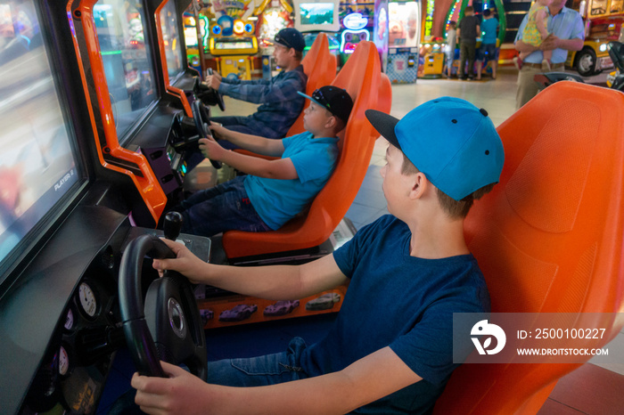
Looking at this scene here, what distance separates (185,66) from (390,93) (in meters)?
3.00

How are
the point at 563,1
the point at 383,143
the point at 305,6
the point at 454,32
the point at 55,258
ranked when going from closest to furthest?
1. the point at 55,258
2. the point at 563,1
3. the point at 383,143
4. the point at 305,6
5. the point at 454,32

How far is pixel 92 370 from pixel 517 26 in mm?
13647

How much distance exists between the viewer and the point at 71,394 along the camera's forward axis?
0.81 metres

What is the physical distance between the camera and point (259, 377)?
3.67 ft

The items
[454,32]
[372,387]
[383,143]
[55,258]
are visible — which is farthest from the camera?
[454,32]

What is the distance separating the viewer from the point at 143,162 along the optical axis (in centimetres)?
155

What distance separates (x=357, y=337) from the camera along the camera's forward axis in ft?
3.42

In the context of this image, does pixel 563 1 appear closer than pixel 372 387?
No

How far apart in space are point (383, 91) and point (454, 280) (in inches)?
58.4

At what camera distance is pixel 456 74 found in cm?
1043

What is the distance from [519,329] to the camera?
0.86 metres

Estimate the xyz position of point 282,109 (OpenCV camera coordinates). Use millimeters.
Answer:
(-237, -781, 3342)

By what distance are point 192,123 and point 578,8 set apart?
36.8ft

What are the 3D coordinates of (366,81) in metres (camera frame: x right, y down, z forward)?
(0.25, -0.58, 1.93)

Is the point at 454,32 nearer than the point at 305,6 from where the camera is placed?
No

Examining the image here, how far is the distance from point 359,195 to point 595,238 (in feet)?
9.23

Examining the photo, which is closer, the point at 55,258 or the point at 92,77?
the point at 55,258

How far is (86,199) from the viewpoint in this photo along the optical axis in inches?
52.7

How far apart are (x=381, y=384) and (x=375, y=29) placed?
10.1 m

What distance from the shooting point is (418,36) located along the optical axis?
31.0ft

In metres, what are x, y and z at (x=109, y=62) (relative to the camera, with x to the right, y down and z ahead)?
(-0.99, -0.70, 2.05)

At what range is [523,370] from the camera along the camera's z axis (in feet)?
2.61
